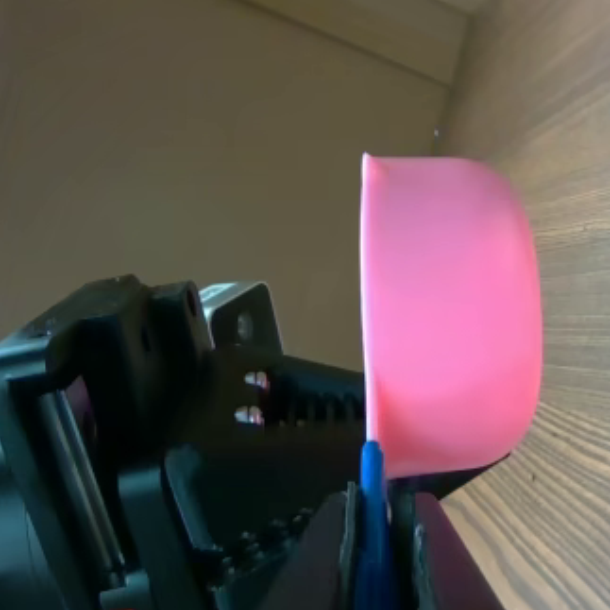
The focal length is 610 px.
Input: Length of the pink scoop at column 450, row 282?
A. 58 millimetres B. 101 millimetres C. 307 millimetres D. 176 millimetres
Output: A
